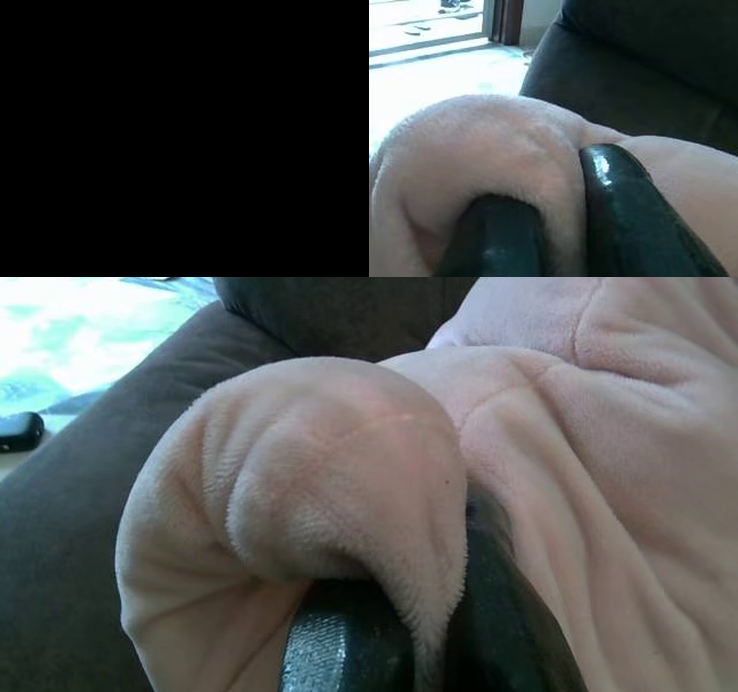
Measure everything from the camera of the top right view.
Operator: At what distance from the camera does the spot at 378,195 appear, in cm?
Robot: Around 7.9 centimeters.
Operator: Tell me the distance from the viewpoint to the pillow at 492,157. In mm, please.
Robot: Depth: 75 millimeters.
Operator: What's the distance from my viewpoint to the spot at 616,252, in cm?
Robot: Somewhere near 6.3 centimeters.
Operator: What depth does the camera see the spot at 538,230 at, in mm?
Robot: Looks like 68 millimeters.
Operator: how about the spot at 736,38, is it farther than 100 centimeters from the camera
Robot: no
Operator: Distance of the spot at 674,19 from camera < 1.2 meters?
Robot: yes
